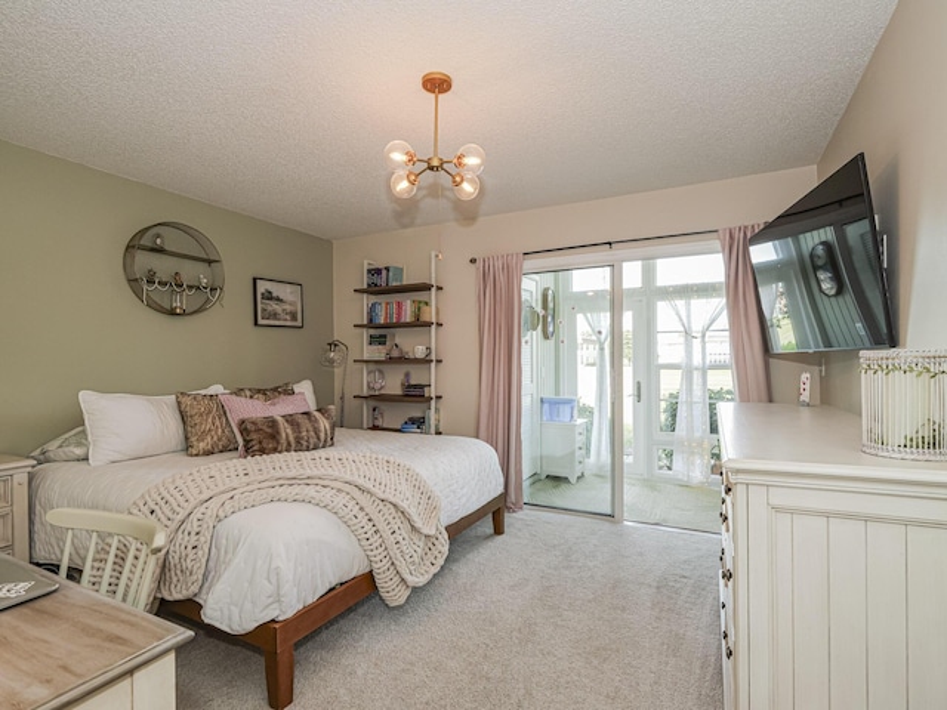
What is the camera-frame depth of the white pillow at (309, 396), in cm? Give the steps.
Edge pixels: (305, 379), (312, 410)
True size parallel to the image plane: about 25.5 cm
Apparent size = sqrt((312 - 305)^2 + (410 - 379)^2) = 32 px
Focal length: about 480 px
Distance from the camera = focal length * true size / apparent size = 480 * 25.5 / 32 = 382.5 cm
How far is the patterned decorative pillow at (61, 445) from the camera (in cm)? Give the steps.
Edge pixels: (30, 453), (88, 444)
True size parallel to the image plane: about 33.1 cm
Apparent size = sqrt((88 - 30)^2 + (453 - 444)^2) = 59 px
Distance from the camera = focal length * true size / apparent size = 480 * 33.1 / 59 = 269.3 cm
